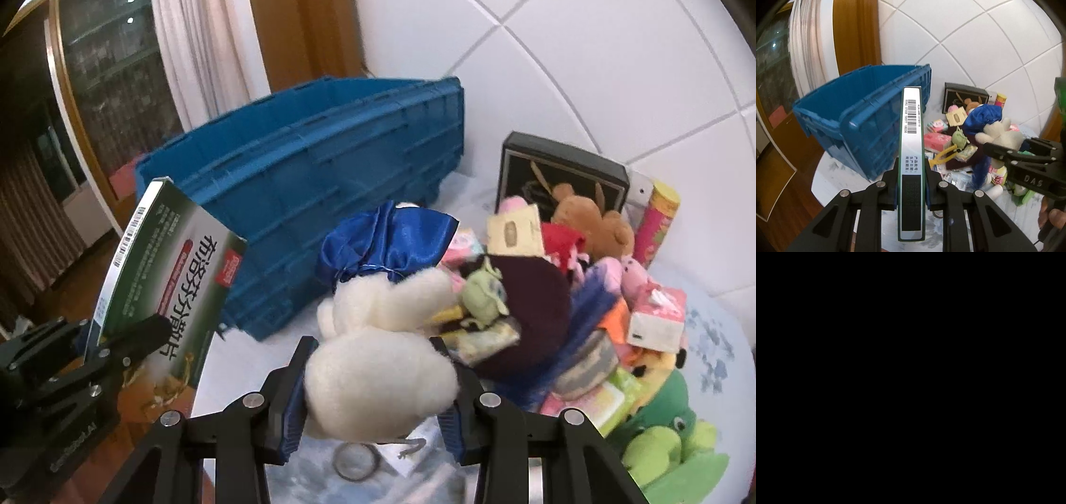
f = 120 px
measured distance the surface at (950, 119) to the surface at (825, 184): 65.1 cm
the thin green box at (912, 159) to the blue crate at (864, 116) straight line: 15.6 cm
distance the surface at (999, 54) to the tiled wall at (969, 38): 21.5 cm
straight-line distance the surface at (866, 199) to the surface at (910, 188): 3.2 cm
